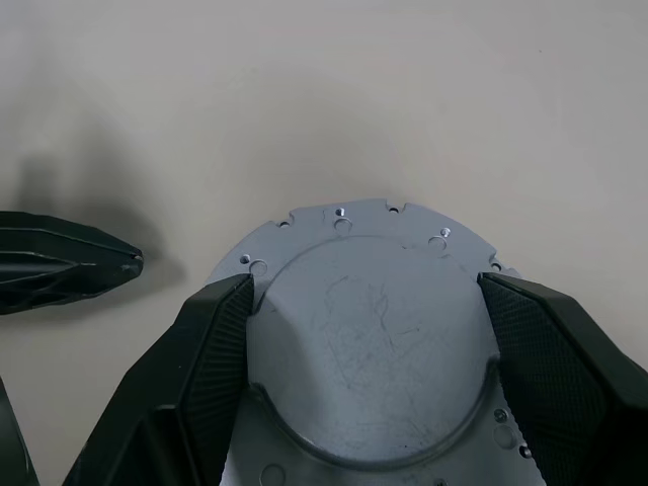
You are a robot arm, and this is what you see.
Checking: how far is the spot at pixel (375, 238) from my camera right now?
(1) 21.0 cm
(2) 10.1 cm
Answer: 2
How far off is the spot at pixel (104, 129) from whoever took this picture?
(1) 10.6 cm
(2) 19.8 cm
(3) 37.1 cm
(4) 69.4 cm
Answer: 2
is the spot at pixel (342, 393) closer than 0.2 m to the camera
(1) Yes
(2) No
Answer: 1
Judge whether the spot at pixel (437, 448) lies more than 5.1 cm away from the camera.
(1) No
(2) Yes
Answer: 2
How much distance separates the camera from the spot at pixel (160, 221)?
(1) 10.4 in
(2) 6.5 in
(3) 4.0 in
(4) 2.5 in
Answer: 2
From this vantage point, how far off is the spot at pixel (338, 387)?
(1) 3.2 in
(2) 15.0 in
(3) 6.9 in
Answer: 1
